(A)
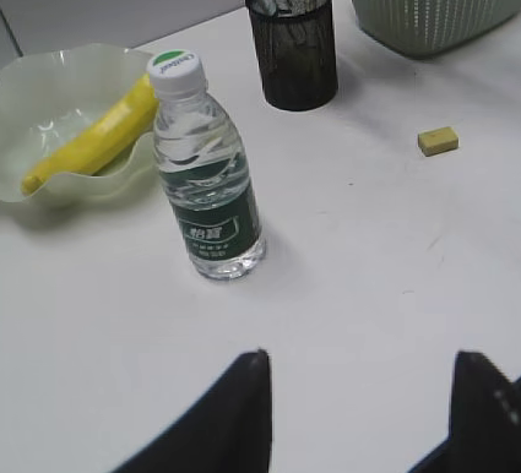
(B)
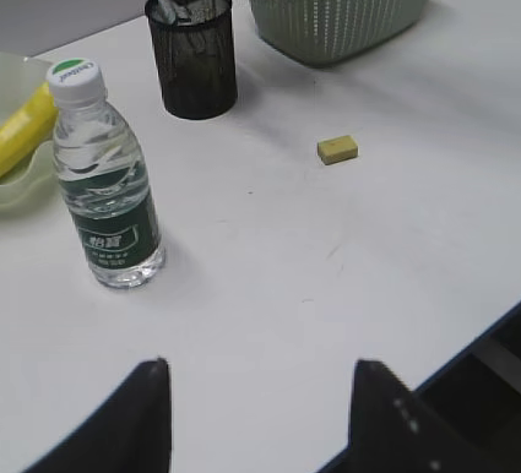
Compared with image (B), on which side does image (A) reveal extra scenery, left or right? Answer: left
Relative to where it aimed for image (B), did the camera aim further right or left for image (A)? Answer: left
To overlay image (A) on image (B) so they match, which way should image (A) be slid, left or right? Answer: left
